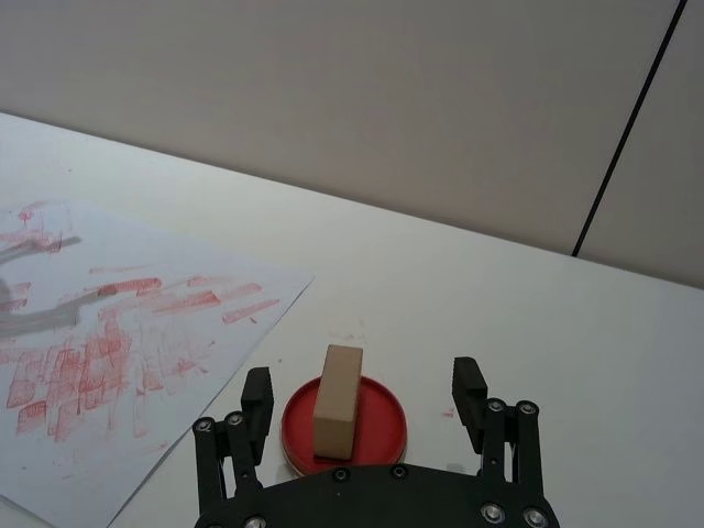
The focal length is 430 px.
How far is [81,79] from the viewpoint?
522mm

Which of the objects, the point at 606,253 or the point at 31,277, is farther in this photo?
the point at 606,253

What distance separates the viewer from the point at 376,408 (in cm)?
24.1

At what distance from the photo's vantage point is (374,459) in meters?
0.217

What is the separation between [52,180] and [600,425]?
529 mm

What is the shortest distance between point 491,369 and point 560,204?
181mm

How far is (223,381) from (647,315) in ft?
1.044

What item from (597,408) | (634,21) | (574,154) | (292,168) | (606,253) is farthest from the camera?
(292,168)

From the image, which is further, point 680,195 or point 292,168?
point 292,168

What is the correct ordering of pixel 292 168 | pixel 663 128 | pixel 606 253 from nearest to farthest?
1. pixel 663 128
2. pixel 606 253
3. pixel 292 168

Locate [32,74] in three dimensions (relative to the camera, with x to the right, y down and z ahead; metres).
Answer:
(-0.408, -0.244, 0.550)

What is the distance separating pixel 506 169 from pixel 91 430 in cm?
35.9

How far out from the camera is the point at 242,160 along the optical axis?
49.3cm

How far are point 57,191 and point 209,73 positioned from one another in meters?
0.194

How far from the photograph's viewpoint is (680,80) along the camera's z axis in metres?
0.298

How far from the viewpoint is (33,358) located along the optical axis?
259 mm

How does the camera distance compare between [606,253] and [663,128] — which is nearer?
[663,128]

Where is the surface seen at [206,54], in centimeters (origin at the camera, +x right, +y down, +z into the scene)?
(-14.7, -21.4, 43.8)

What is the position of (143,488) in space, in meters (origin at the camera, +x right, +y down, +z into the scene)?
(-0.099, 0.107, 0.204)

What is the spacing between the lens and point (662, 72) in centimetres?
30.0

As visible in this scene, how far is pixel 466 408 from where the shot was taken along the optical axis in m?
0.160

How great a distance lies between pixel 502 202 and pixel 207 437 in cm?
34.0

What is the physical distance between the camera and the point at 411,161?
1.362 feet
